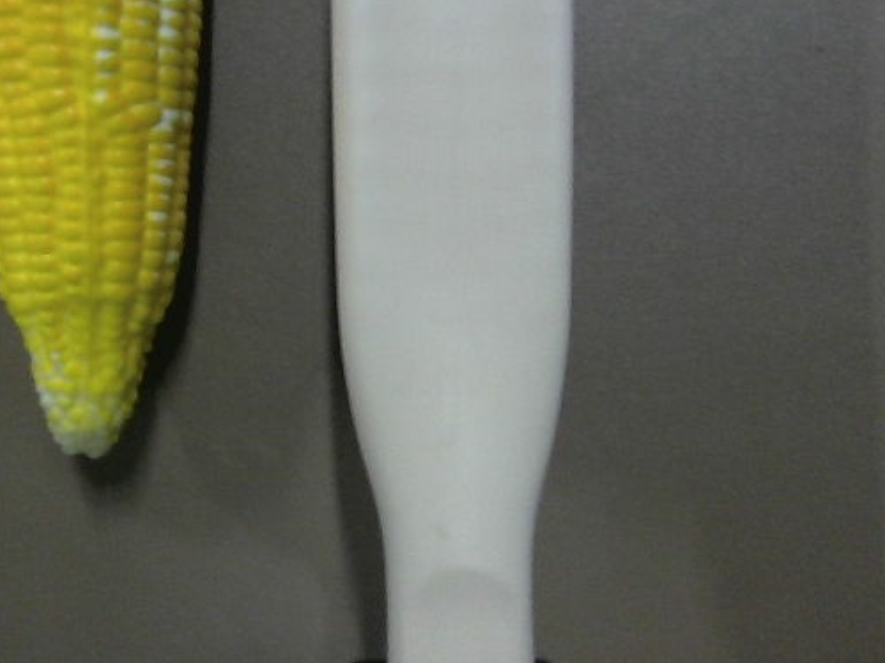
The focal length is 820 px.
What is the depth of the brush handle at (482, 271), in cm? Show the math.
True span ≈ 3.3 cm
Edges: (338, 273), (569, 270)
Span in pixels = sqrt((569 - 338)^2 + (273 - 270)^2) = 231 px
Distance = focal length * true span / span in pixels = 820 * 3.3 / 231 = 11.7 cm
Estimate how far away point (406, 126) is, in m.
0.111
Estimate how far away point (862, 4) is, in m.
0.171
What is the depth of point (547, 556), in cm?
18.5
